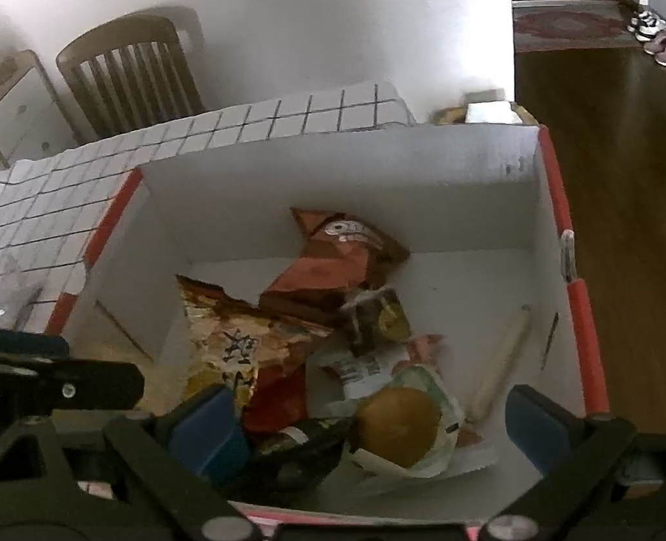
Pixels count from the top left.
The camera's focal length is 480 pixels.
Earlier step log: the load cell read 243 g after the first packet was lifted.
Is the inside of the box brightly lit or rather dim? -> Rather dim
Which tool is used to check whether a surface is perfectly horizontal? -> A spirit level
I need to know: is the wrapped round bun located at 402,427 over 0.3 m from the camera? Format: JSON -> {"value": false}
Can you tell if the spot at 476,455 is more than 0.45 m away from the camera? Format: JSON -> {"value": false}
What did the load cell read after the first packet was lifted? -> 243 g
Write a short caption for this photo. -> A gripper reaches toward an open box of packaged snacks.
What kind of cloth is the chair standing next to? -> A white checked tablecloth
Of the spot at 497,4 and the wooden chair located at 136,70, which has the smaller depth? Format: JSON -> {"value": "spot at 497,4"}
